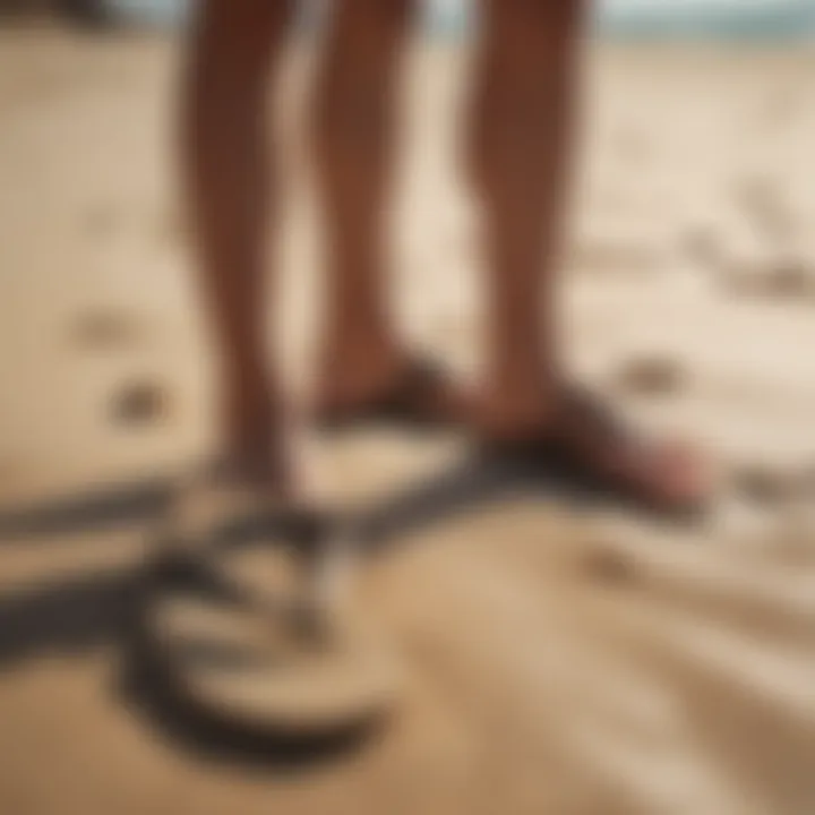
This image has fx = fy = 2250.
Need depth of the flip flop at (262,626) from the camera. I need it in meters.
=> 1.59
